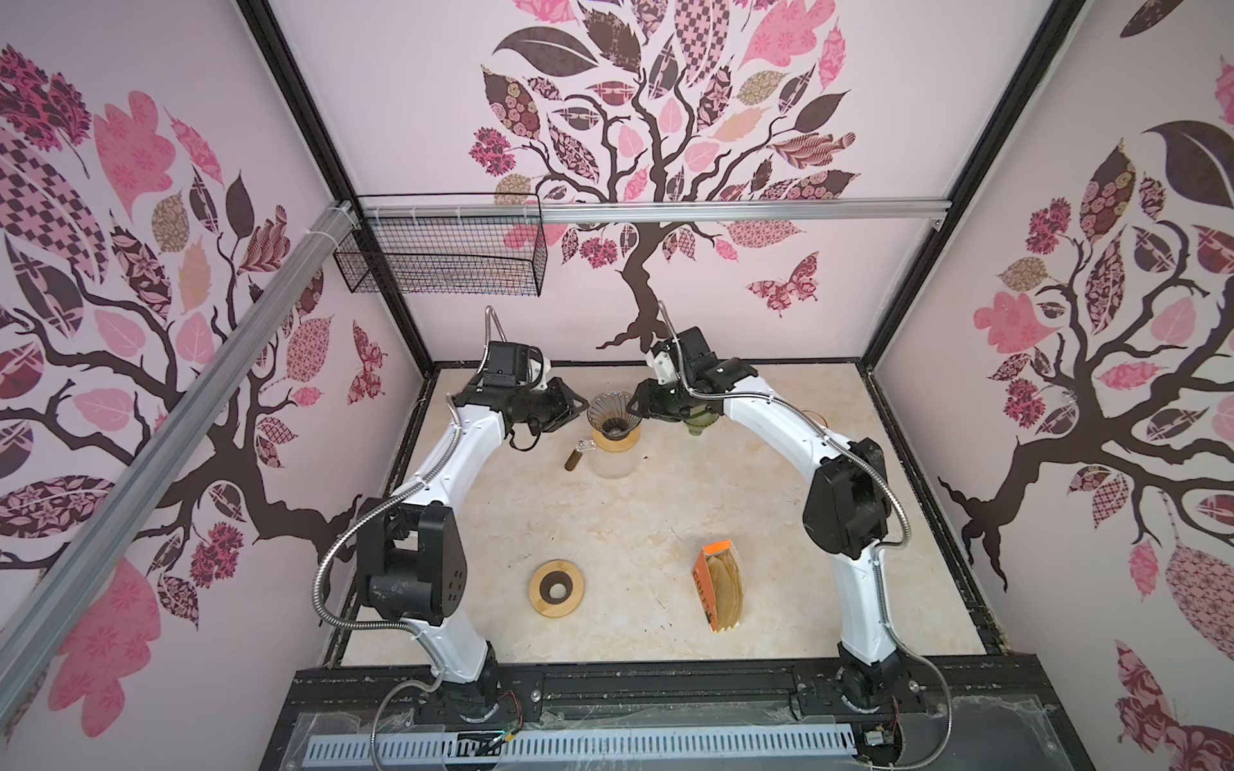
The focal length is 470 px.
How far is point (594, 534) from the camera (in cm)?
93.5
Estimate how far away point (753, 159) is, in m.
0.887
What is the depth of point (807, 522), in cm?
60.2
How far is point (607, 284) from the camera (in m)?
1.105
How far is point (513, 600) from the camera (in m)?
0.847
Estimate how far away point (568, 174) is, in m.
0.900
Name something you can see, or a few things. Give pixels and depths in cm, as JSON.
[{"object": "white slotted cable duct", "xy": [832, 738], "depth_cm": 72.1}, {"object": "black base rail", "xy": [593, 695], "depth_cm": 76.2}, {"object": "black wire basket", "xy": [483, 257], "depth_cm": 81.2}]
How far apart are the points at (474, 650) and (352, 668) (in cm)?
31.2
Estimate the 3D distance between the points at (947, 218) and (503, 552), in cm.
111.3
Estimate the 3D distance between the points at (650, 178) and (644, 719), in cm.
95.9
